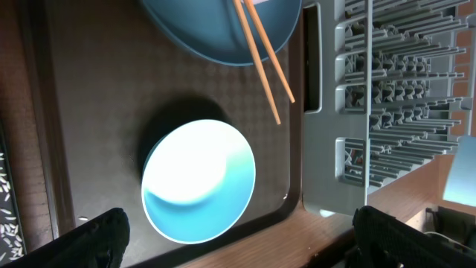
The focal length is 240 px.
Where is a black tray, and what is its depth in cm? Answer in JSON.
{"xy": [111, 73], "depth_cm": 21.9}
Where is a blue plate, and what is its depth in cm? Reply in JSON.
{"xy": [198, 22], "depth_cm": 26.1}
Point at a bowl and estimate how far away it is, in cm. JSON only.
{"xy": [198, 175], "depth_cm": 27.4}
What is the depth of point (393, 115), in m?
0.518
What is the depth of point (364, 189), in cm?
31.1
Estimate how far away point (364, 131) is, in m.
0.303
